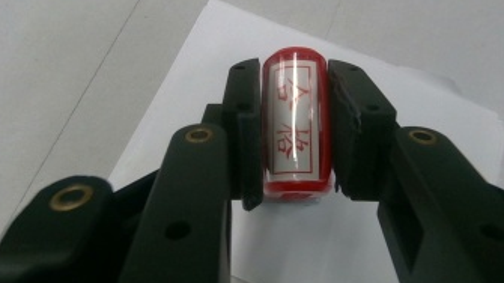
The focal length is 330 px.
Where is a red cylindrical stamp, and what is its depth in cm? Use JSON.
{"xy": [295, 122], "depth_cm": 10.1}
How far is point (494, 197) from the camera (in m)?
0.060
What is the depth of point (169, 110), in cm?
14.1
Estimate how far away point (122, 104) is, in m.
0.142
